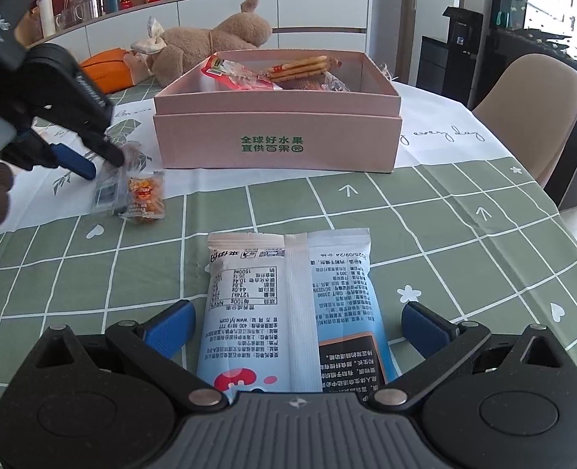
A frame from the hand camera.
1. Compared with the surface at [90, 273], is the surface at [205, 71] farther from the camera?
yes
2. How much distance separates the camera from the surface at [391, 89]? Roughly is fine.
~23 centimetres
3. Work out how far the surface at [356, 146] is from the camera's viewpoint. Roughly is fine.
~23 centimetres
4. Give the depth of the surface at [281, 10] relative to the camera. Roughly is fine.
~107 centimetres
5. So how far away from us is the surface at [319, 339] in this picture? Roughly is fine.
~12 centimetres
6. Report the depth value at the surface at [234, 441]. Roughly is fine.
~4 centimetres
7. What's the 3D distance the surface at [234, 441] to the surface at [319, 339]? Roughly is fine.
~8 centimetres
